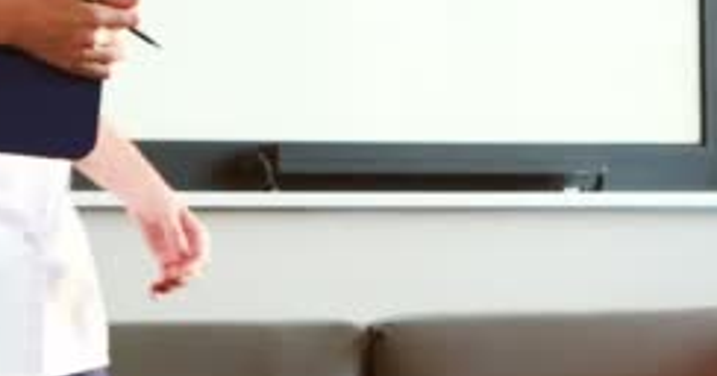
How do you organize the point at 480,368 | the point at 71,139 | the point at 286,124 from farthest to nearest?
the point at 286,124, the point at 480,368, the point at 71,139

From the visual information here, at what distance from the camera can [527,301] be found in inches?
137

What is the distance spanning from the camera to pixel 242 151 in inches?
137

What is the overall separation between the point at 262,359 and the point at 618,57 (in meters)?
0.95

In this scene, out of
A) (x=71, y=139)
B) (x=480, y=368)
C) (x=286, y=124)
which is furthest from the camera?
(x=286, y=124)

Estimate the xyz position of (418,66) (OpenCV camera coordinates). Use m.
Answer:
(0.09, -0.19, 3.54)

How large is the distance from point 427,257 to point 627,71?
475 mm

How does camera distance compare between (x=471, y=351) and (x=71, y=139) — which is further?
(x=471, y=351)

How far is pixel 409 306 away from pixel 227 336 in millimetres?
504

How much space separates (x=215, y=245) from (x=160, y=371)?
1.48 ft

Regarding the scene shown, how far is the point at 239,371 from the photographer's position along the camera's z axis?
2.98 meters

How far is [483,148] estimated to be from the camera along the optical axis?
140 inches

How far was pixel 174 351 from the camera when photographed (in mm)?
2980

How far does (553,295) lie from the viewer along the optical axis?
3493 millimetres

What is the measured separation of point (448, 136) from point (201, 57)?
0.41 metres

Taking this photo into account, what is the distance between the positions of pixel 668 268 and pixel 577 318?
561 mm

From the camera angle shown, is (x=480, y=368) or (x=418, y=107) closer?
(x=480, y=368)

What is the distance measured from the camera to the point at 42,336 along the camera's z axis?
1881mm

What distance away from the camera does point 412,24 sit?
353cm

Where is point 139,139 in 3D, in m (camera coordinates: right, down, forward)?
(-0.33, -0.07, 3.46)

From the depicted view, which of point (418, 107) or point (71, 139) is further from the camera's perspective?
point (418, 107)

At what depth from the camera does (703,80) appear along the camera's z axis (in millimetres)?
3669

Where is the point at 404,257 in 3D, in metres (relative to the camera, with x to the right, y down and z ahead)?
(0.07, 0.11, 3.45)
